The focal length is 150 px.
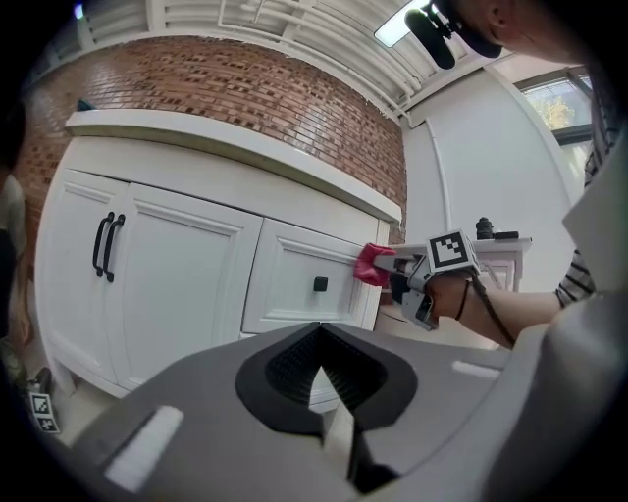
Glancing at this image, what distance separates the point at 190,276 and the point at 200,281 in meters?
0.020

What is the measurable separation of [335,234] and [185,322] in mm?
351

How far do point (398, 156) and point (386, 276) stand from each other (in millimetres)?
1590

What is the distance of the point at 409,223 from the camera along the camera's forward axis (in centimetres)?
121.1

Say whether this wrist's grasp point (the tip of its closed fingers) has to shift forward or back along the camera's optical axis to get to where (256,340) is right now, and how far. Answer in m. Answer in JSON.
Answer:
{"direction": "back", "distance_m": 0.036}

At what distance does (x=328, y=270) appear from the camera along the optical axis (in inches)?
12.94

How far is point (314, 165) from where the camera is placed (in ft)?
0.902

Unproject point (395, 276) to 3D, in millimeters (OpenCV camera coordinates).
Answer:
(156, 52, 265)

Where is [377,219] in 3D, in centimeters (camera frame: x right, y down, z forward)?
(17.5, -8.9, 39.8)

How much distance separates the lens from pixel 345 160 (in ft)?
3.149

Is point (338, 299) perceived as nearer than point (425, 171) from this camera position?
Yes

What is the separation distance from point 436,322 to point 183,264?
448mm

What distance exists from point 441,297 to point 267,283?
0.301 meters

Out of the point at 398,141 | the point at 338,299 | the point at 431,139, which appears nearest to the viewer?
the point at 338,299

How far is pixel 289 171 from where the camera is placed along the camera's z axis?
268 mm

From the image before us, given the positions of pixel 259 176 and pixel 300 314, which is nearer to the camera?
pixel 259 176

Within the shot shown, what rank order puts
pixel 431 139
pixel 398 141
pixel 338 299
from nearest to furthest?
pixel 338 299 → pixel 431 139 → pixel 398 141

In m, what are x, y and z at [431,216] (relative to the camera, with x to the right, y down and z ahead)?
(0.982, -0.292, 1.056)

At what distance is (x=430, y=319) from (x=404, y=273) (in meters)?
0.092

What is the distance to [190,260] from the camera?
21.4 cm

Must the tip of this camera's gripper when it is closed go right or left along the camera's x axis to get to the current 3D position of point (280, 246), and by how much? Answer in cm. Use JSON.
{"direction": "left", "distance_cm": 7.7}

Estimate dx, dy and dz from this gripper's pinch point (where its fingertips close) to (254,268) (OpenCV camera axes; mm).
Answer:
(-120, -20, 150)

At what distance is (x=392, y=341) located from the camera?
71 millimetres

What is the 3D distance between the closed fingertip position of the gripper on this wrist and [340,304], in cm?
24.9

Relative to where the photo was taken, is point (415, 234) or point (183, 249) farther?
point (415, 234)

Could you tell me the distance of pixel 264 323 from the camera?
10.35 inches

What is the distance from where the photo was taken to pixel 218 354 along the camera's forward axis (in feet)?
0.184
